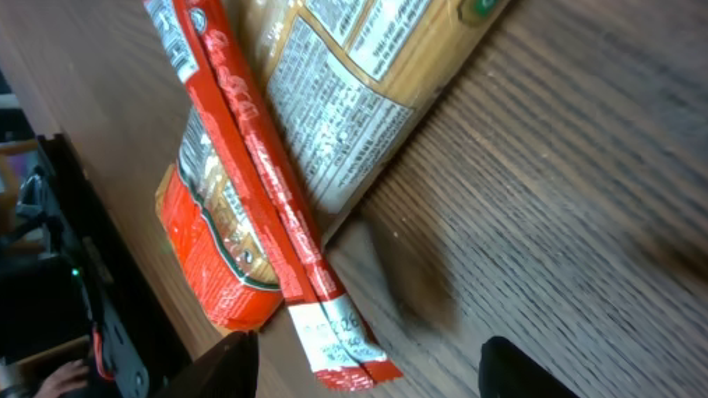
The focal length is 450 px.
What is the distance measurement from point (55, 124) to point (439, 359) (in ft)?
1.38

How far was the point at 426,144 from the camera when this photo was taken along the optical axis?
0.14 meters

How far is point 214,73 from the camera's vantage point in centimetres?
14.2

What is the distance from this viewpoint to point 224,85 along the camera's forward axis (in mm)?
139

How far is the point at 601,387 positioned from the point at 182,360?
275mm

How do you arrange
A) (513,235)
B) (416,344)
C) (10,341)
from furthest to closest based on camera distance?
(10,341), (416,344), (513,235)

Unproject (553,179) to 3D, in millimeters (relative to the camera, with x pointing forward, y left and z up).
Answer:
(117, -53, 5)

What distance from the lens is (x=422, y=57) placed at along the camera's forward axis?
0.367 feet

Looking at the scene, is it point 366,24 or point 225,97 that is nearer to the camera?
point 366,24

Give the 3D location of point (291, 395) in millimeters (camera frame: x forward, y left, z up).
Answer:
(231, 31, -99)

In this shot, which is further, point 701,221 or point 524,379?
point 701,221

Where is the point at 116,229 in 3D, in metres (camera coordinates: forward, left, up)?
(0.364, 0.187, -0.024)

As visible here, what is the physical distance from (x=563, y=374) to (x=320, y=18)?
12.0cm

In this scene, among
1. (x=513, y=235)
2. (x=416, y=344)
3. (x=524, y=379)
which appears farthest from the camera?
(x=416, y=344)

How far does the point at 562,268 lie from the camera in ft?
0.39

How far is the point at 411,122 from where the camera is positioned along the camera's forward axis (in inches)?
5.10

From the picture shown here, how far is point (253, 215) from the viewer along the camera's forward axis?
0.496 feet

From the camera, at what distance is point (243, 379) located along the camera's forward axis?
0.09m

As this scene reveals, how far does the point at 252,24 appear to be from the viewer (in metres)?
0.14

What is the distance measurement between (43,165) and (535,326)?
423 millimetres

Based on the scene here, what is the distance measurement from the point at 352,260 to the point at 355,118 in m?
0.07

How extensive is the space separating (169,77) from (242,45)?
0.412 feet

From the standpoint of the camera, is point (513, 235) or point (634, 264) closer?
point (634, 264)
